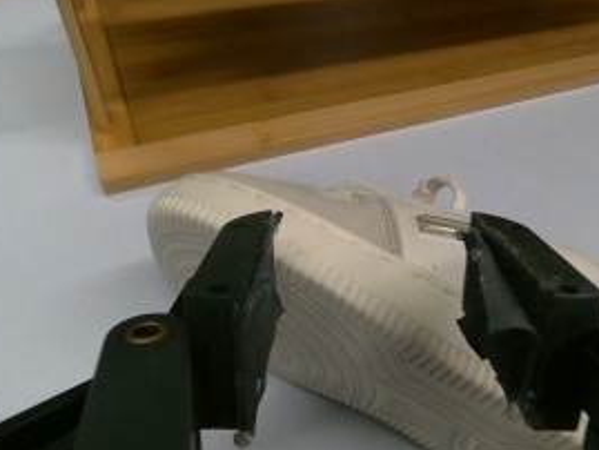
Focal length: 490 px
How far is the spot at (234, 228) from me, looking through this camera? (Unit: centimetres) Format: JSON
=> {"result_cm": 10}
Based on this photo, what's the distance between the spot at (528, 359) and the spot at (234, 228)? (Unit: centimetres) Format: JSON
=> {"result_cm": 6}
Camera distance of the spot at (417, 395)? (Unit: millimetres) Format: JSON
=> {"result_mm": 132}
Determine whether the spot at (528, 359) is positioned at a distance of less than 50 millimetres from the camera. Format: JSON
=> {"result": false}
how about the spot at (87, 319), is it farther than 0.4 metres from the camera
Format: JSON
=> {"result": false}
